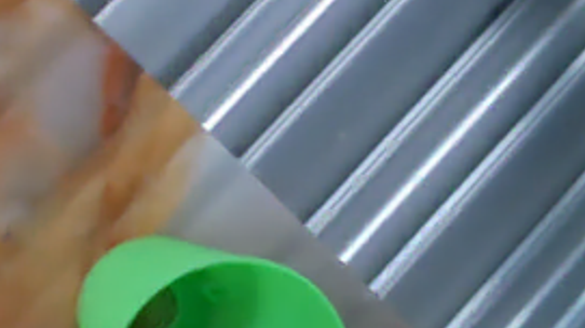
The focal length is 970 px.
Tell me how far into the scene the surface at (452,115) sits, measured from the camera. Answer: around 407 millimetres
Who's closer to the camera, the surface at (98,223) or the surface at (491,143)? Answer: the surface at (98,223)
Depth estimate for the surface at (152,52), please. Answer: around 353 millimetres
I'd like the distance from the camera to the surface at (301,119). Answer: around 380 millimetres
Distance, the surface at (491,143) to the surface at (98,223)? Answer: around 168 millimetres
If I drew a straight line from the surface at (63,149) to the surface at (44,147), how long would it be? Answer: around 7 millimetres
Find the distance between the surface at (63,149) and the camera. Answer: around 342 millimetres
For this image, determine the depth of the surface at (44,147). Answer: around 339 millimetres
